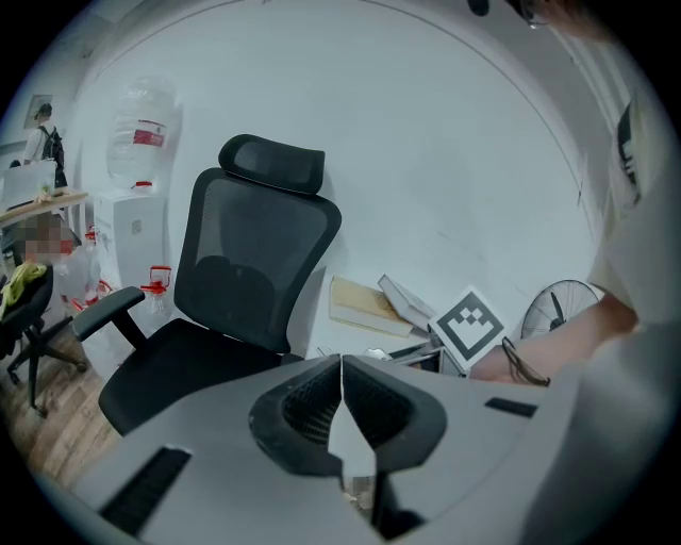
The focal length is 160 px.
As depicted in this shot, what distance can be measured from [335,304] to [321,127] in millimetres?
619

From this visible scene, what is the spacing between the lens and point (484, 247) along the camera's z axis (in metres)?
0.63

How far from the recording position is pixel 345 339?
0.32 m

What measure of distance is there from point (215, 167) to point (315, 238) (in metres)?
0.46

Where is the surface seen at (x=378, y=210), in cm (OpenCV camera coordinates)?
(14.0, -24.2, 58.6)

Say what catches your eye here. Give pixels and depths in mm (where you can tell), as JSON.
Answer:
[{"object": "white desk", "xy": [331, 343], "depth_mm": 298}, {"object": "black chair", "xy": [251, 287], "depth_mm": 506}, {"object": "fan", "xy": [561, 303]}]

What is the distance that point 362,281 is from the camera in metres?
0.70

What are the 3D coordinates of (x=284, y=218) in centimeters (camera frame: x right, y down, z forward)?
(-18.1, -17.3, 48.1)

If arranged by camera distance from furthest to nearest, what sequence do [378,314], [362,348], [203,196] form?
1. [203,196]
2. [378,314]
3. [362,348]

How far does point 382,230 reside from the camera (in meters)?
0.62

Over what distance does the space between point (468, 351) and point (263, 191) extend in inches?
24.06

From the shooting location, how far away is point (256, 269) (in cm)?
49.9

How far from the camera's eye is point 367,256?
656 mm

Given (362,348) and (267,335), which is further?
(267,335)

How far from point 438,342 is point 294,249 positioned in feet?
1.51

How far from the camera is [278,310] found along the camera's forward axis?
1.724ft

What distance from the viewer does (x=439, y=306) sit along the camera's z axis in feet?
2.46

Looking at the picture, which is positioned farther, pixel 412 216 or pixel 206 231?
pixel 412 216
